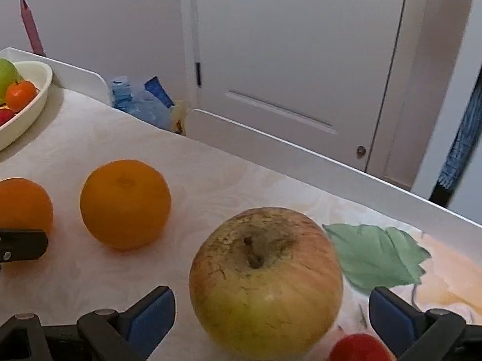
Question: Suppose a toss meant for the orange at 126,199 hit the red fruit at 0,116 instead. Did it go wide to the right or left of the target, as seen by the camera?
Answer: Left

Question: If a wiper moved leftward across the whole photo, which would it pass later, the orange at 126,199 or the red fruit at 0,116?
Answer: The red fruit

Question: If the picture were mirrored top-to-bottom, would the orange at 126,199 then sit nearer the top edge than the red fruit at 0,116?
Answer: Yes

